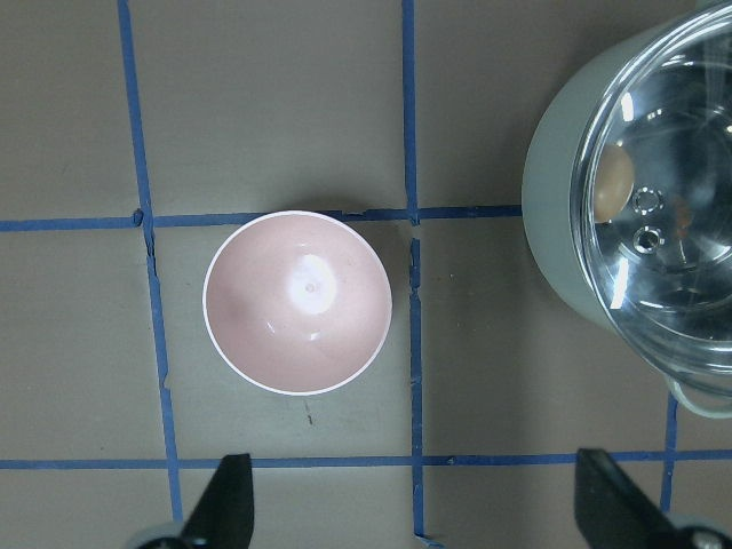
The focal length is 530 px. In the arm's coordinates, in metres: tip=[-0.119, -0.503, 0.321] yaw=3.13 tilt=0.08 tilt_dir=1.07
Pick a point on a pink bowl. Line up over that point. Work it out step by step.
Pink bowl: pixel (299, 292)
Going straight down, the gripper lands at: (395, 278)
Error right in the image ≈ -0.086 m
Error up in the image ≈ -0.010 m
Image right, in the arm's axes = (cos(yaw), sin(yaw)) = (cos(3.13), sin(3.13)) = (-1.000, 0.012)
Image up, in the arm's axes = (-sin(yaw), cos(yaw)) = (-0.012, -1.000)
Move = error right × image right + error up × image up = -0.086 × (-1.000, 0.012) + (-0.010) × (-0.012, -1.000) = (0.086, 0.009) m
Target = tip + move = (-0.119, -0.503) + (0.086, 0.009) = (-0.033, -0.494) m
Distance to move = √(0.086² + 0.009²) = 0.086 m
Already lined up (within 0.02 m)? 0.086 ≥ 0.02, so no
